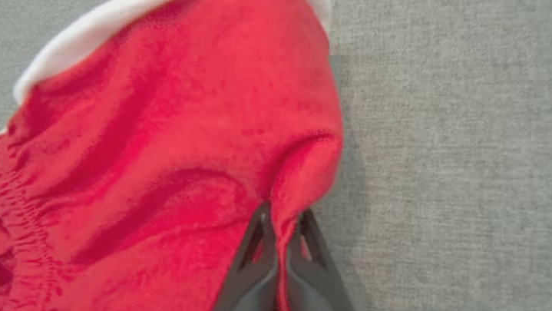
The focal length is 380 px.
How much distance separates the camera from the spot at 347,187?
A: 24 cm
B: 13 cm
B: 13 cm
I need to know: is the spot at 388,219 over 6 cm from the camera?
A: No
B: Yes
B: Yes
Guess how far the spot at 517,282 is from the lens.
A: 11 cm
B: 6 cm
C: 2 cm
D: 3 cm
A: 11 cm
In this image, which is closer: the spot at 474,11 or the spot at 394,226?
A: the spot at 474,11
B: the spot at 394,226
B: the spot at 394,226
